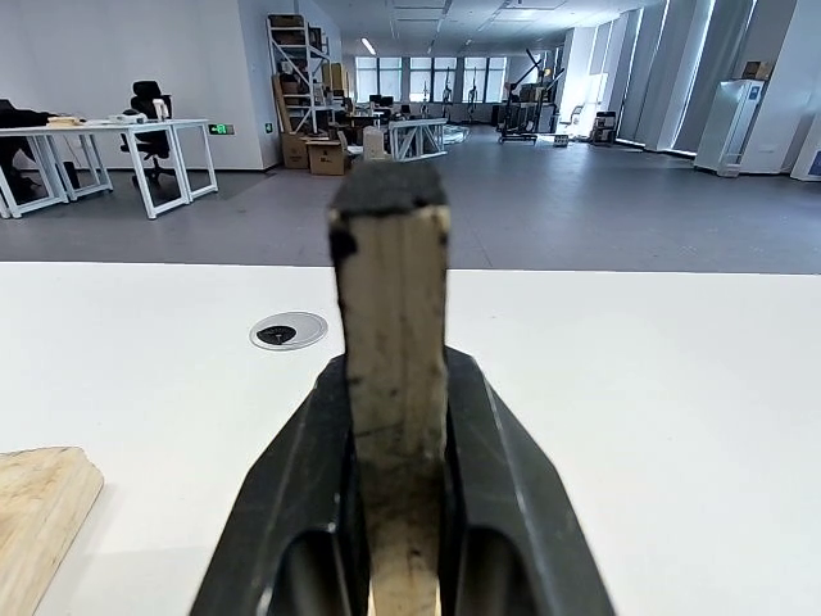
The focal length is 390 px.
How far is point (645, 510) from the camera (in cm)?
17.4
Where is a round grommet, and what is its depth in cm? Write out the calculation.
Pixel: (289, 330)
Edges: (250, 335), (328, 327)
Span in pixels = sqrt((328 - 250)^2 + (335 - 327)^2) = 78 px
Actual span ≈ 5.8 cm
Depth = focal length * actual span / span in pixels = 390 * 5.8 / 78 = 29.0 cm
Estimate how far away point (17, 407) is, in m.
0.235
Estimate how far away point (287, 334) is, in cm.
29.2
